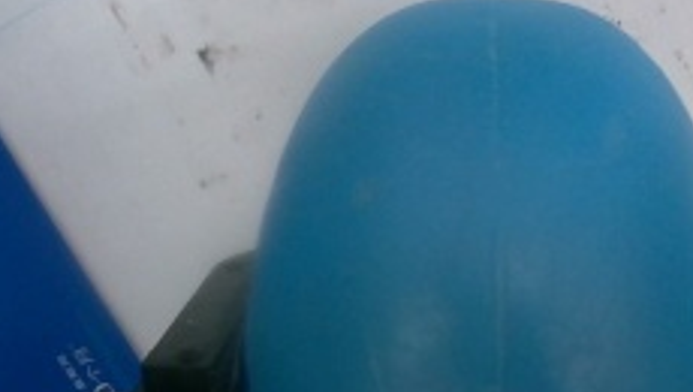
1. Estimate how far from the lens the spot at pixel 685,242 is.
I'd say 73 mm.
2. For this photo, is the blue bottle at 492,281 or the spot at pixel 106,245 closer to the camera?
Closer: the blue bottle at 492,281
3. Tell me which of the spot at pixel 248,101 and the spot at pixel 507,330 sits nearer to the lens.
The spot at pixel 507,330 sits closer.
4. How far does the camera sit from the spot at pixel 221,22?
Around 222 mm.
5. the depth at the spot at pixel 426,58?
Its depth is about 83 mm.
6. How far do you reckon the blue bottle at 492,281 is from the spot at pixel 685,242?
Just about 25 mm.
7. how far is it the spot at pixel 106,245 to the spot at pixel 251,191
About 59 mm, straight-line.
